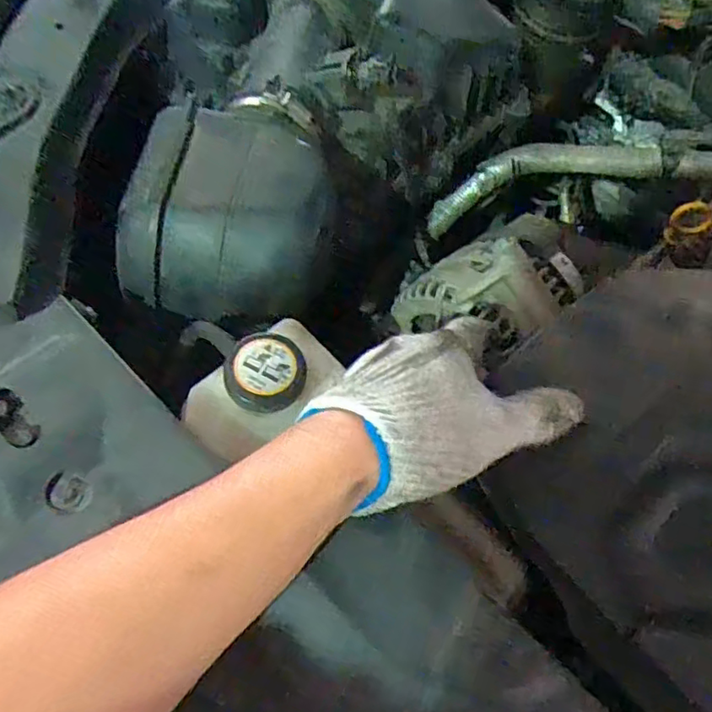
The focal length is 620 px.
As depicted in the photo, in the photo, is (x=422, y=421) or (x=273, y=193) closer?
(x=422, y=421)

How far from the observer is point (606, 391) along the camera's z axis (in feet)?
1.197

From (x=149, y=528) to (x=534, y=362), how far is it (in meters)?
0.235

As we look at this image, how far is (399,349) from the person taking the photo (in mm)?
340

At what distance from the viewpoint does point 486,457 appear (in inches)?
12.15

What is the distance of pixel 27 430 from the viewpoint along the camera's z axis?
339mm

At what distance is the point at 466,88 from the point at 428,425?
380mm

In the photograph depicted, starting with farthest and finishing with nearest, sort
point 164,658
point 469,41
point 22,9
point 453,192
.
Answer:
point 453,192, point 469,41, point 22,9, point 164,658

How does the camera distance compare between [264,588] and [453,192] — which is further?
[453,192]

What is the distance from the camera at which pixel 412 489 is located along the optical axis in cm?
29.8

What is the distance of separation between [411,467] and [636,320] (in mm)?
194

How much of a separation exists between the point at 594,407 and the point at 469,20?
0.369 meters

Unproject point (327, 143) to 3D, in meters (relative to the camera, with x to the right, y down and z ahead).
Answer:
(-0.021, -0.161, 0.469)

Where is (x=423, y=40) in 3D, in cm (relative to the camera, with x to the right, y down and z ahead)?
(5.5, -25.6, 50.1)

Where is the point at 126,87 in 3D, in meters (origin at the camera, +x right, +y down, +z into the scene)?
(-0.184, -0.216, 0.497)

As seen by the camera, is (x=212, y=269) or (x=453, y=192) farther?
(x=453, y=192)

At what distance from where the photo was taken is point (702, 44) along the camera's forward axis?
0.669 metres

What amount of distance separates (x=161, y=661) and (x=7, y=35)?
0.425m

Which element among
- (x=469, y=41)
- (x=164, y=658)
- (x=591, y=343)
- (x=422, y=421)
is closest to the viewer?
(x=164, y=658)

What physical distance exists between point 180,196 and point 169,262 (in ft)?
0.146

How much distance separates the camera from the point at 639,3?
668 mm

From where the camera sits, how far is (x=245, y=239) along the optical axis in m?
0.428

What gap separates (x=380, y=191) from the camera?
0.528 m
